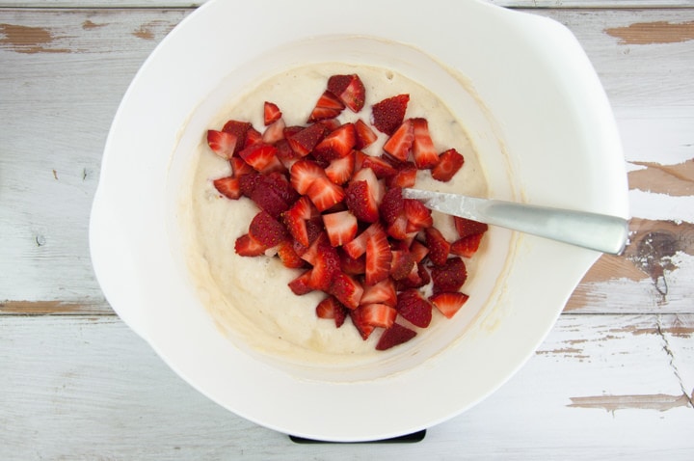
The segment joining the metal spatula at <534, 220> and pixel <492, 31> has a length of 11.5 centimeters.
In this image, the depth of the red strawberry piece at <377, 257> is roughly 50.6 centimeters.
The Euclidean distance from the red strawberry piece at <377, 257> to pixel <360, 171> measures 5.5 centimeters.
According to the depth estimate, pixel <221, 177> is 52.8 centimeters from the camera.
